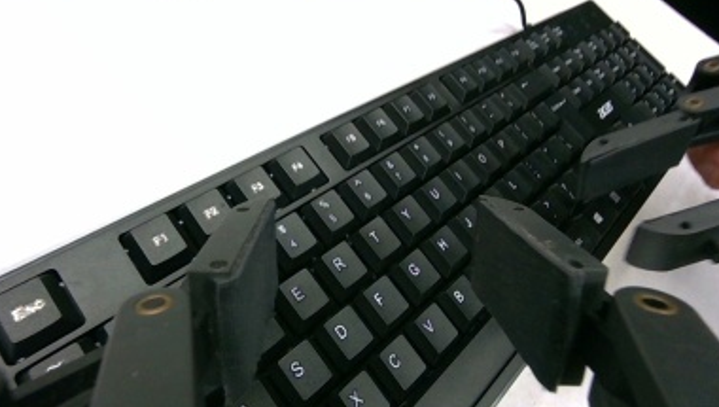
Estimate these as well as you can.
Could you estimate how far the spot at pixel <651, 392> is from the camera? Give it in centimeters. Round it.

5 cm

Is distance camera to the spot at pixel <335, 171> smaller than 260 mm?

yep

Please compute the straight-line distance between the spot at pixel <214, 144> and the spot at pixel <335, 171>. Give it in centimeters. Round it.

5 cm

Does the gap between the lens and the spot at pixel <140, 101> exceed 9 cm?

yep

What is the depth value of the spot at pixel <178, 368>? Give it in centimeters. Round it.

5 cm

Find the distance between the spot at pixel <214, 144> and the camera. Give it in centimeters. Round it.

17 cm

